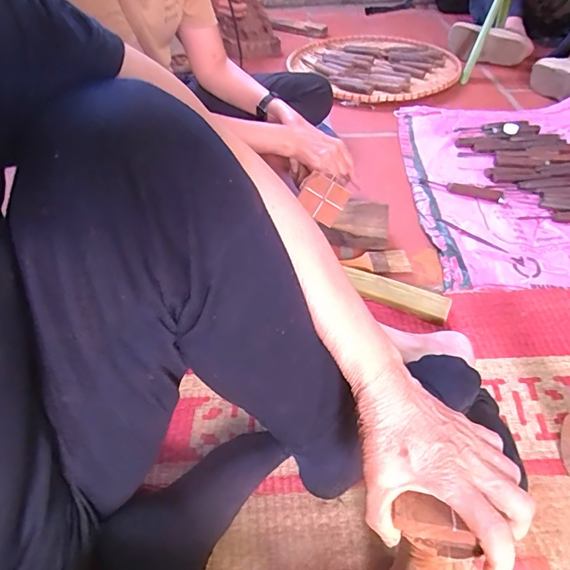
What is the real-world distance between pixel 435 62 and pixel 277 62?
48.6 centimetres

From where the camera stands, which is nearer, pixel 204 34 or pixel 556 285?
pixel 556 285

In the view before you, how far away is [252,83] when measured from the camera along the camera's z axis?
85.8 centimetres

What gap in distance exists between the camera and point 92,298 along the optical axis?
234 mm

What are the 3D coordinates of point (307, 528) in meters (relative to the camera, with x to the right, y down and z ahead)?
(0.024, 0.255, 0.472)

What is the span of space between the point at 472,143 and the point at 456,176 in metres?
0.121

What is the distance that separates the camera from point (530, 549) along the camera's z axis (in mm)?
444

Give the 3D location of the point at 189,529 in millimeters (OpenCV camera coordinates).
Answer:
(-90, 231, 431)

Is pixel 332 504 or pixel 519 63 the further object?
pixel 519 63

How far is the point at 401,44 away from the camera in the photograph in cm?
131.4

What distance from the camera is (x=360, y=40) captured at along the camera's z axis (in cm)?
137.8

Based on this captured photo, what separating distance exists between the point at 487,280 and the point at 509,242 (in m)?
0.106

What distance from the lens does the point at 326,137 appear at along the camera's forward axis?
2.482ft

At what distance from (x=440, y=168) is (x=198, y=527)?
80.1 centimetres

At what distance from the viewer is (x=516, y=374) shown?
0.569 metres

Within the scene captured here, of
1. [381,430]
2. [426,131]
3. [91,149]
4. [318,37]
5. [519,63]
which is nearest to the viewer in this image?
[91,149]

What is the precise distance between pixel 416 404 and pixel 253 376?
4.94 inches

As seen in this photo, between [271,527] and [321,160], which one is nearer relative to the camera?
[271,527]

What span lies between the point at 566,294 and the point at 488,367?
0.193 meters

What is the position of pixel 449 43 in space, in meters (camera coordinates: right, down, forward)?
(0.491, -0.721, 1.270)

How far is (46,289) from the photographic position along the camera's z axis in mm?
241

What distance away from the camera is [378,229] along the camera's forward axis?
72.6 centimetres

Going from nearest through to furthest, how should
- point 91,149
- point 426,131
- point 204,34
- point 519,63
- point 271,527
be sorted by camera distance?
point 91,149, point 271,527, point 204,34, point 426,131, point 519,63
